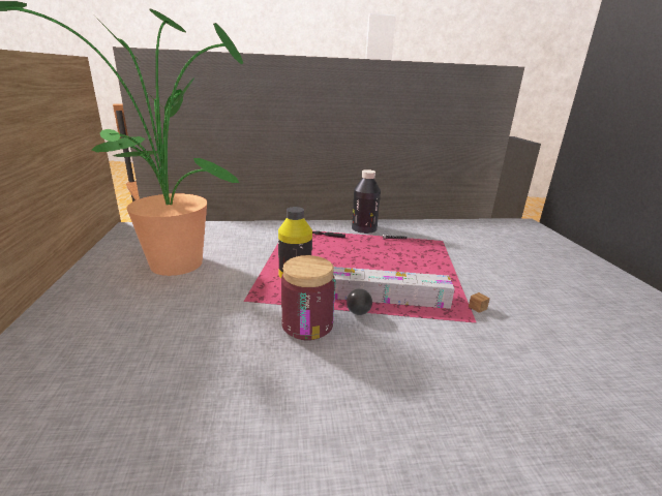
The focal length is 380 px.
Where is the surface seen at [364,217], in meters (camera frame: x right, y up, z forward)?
(0.077, 0.070, 0.870)

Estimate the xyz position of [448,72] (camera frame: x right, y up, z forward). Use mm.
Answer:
(323, 482, 1046)

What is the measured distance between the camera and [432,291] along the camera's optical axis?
59.5 centimetres

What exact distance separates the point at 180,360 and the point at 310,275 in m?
0.19

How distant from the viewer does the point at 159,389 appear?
432mm

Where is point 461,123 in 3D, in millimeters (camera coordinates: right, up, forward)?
(382, 363, 1109)

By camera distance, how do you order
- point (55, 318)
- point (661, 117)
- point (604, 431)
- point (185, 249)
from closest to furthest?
point (604, 431)
point (55, 318)
point (185, 249)
point (661, 117)

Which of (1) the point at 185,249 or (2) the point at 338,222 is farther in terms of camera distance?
(2) the point at 338,222

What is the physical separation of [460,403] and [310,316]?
0.672 feet

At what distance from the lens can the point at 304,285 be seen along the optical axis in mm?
482

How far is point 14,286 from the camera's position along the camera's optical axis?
0.54m

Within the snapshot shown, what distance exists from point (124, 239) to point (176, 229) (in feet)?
0.83

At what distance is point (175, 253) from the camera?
648mm

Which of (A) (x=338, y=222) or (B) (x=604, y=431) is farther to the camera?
(A) (x=338, y=222)

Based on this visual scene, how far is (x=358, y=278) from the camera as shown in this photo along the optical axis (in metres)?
0.61

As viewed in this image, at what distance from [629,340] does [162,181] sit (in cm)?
76.1

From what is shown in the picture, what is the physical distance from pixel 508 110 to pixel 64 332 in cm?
118.1

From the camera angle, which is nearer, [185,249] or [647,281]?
[185,249]

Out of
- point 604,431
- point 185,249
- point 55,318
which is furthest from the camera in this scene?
point 185,249

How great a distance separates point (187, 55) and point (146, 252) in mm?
572

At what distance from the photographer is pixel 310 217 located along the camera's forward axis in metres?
1.17

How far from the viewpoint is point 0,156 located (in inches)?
20.24

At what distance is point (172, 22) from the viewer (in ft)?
1.95
